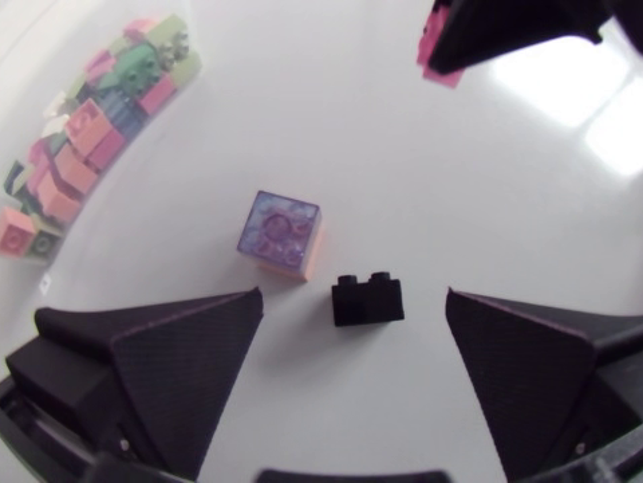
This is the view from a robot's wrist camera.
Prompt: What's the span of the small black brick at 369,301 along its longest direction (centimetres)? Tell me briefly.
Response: Approximately 3.1 centimetres.

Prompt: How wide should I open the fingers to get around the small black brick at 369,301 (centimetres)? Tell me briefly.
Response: Probably around 1.9 centimetres.

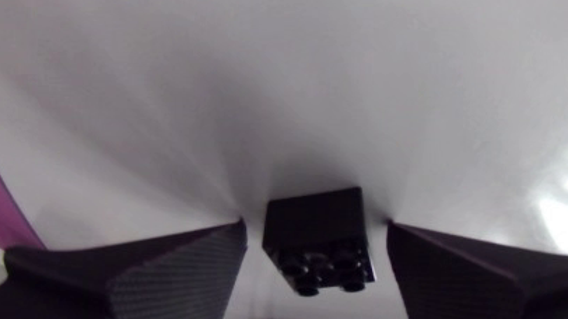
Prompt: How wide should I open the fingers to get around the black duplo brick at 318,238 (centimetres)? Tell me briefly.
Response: Probably around 2.9 centimetres.

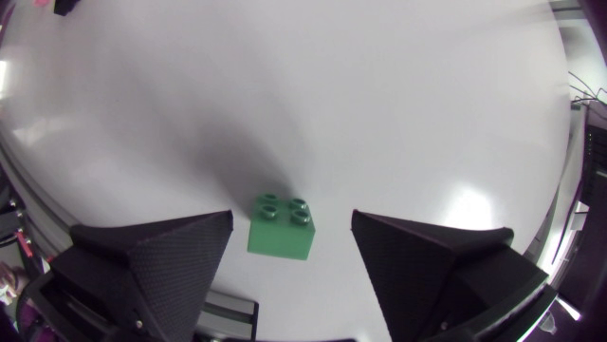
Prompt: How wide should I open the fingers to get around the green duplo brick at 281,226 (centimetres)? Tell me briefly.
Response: Probably around 3.0 centimetres.

